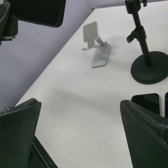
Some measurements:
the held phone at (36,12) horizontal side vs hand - left
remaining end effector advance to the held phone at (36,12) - 0.19 m
